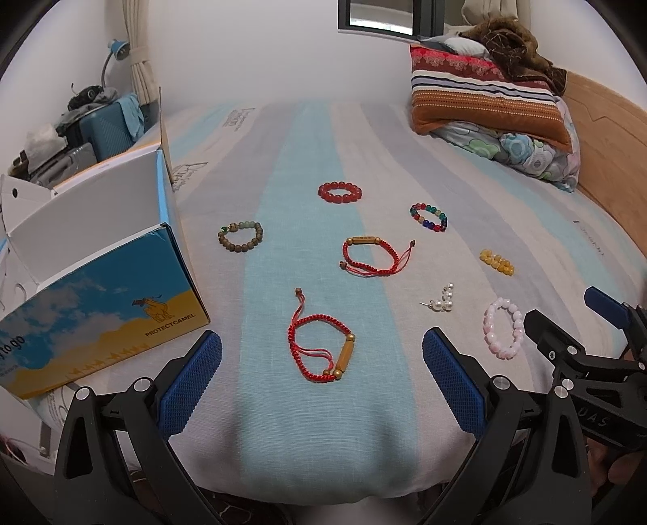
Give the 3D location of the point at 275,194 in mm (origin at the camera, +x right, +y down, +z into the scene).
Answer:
(-76, -119, 400)

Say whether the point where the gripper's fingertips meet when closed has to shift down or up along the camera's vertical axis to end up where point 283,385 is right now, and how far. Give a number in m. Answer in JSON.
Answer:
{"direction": "down", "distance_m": 0.062}

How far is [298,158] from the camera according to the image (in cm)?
53.3

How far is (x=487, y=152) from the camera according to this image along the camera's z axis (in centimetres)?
71.0

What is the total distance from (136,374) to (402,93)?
1.428m

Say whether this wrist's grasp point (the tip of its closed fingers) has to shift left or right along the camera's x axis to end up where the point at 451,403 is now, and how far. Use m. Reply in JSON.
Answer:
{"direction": "right", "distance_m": 0.050}

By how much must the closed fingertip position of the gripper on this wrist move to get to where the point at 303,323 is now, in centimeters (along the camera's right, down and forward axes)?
(-1.6, 1.9, 9.4)

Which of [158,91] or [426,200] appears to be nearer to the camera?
[426,200]

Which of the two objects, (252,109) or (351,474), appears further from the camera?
(252,109)

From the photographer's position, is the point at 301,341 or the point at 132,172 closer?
the point at 301,341

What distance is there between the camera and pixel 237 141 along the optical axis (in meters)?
0.659

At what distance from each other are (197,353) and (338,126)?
0.856 meters

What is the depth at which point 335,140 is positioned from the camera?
65.2 centimetres

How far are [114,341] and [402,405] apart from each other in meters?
0.257

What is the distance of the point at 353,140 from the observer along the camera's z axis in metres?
0.664

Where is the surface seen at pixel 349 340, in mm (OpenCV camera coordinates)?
(25, 66, 211)

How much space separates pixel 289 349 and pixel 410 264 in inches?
6.72

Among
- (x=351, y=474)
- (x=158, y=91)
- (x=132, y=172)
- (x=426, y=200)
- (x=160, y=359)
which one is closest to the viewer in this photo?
(x=351, y=474)

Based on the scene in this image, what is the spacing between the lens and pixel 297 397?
177mm

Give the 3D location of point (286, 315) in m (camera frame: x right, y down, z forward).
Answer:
(-0.032, 0.047, 0.229)

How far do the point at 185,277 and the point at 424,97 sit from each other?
95.1 cm

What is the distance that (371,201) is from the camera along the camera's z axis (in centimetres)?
38.7

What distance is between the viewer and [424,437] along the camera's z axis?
148 millimetres

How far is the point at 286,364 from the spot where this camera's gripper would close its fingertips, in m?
0.086

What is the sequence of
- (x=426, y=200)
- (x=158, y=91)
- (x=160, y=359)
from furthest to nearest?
(x=158, y=91), (x=426, y=200), (x=160, y=359)

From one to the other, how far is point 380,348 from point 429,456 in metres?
0.107

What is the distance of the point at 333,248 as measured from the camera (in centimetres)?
29.6
